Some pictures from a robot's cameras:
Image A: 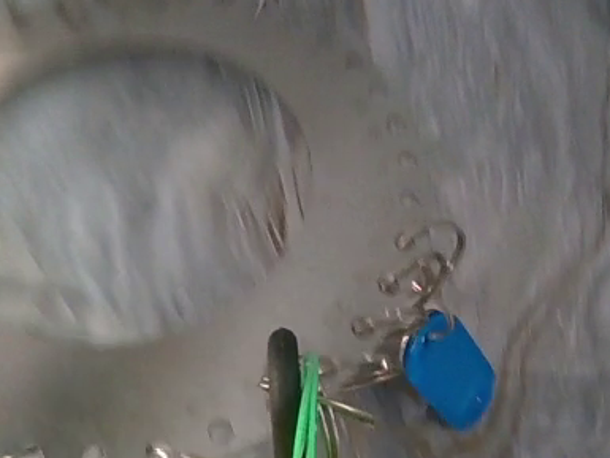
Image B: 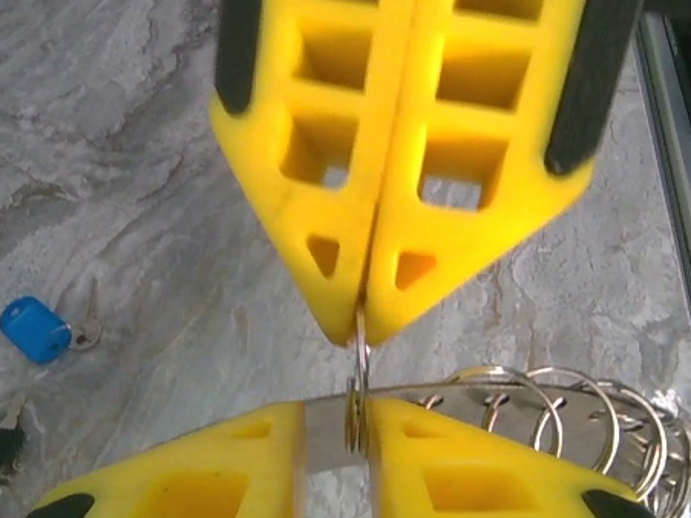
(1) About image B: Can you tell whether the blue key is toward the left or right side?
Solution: left
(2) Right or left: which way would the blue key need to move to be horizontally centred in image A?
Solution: left
